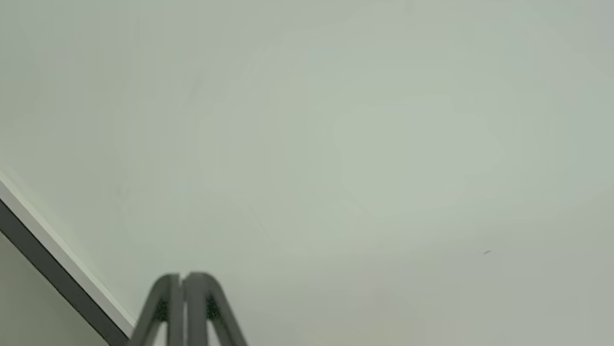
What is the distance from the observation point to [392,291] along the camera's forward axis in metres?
0.775

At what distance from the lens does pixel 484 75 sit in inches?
24.48

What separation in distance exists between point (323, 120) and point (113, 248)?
338 millimetres

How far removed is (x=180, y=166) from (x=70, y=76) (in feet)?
0.555

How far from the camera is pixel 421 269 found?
0.757 m

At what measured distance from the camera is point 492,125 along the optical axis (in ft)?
2.148

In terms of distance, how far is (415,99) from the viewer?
626 mm

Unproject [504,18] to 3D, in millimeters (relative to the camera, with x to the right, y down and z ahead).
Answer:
(187, -151, 591)

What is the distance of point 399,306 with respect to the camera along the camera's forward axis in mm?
792

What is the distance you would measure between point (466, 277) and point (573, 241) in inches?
5.18

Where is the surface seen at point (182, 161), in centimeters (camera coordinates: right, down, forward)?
(-15.3, -1.5, 63.6)

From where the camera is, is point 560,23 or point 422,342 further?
point 422,342

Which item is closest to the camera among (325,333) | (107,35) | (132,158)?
(107,35)

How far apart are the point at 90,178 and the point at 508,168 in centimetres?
50.4

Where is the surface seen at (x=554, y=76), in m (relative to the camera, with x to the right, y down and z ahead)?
(0.249, -0.098, 0.632)

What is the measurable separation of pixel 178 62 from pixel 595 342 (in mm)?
717

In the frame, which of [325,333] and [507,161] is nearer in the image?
[507,161]

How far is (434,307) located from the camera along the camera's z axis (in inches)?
31.33

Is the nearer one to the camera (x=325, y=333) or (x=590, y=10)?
(x=590, y=10)

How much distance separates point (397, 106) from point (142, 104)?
285mm

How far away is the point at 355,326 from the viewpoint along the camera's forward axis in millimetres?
808

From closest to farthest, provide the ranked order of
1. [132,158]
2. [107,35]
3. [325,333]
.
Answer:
1. [107,35]
2. [132,158]
3. [325,333]

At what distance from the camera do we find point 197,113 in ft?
1.982
